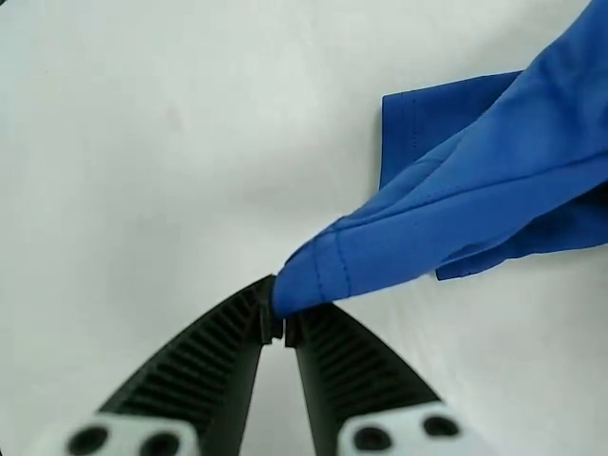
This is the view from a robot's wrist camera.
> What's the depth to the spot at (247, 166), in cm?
Roughly 29.5 centimetres from the viewpoint.
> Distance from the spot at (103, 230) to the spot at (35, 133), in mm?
Somewhere around 100 millimetres.
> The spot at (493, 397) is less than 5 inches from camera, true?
No.
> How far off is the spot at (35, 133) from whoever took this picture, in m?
Looks like 0.349 metres.
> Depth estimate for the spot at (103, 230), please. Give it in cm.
Depth: 33.6 centimetres.
